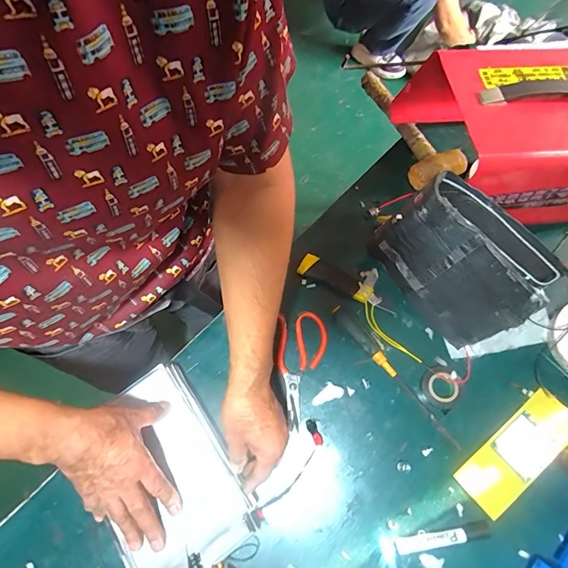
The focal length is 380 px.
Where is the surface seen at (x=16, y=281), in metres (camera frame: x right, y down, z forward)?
(-0.181, -0.001, 0.255)

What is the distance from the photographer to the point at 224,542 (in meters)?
0.457

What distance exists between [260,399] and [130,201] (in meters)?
0.283

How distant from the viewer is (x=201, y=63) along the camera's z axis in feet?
0.670

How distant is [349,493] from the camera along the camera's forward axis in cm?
53.5

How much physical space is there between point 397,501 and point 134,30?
1.942 ft

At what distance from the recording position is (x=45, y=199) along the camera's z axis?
0.208m

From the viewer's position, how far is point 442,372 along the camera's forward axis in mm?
566

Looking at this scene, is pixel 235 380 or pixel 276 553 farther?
pixel 276 553

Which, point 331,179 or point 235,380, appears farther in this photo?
point 331,179

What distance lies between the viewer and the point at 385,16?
4.750 ft

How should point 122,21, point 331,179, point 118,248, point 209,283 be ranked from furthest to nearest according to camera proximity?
point 331,179, point 209,283, point 118,248, point 122,21

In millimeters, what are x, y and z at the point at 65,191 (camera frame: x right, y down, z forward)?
(-122, -52, 211)

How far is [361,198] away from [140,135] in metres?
0.537

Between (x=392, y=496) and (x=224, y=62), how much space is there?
558 mm

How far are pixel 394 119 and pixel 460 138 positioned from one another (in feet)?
0.436

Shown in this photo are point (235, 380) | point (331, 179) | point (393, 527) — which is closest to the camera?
point (235, 380)

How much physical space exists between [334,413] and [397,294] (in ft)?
0.708

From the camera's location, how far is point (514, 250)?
21.34 inches

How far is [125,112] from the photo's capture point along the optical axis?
197 millimetres

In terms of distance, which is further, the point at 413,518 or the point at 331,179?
the point at 331,179

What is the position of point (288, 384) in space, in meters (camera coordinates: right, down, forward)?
(0.006, 0.154, 0.578)

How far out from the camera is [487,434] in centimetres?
54.2
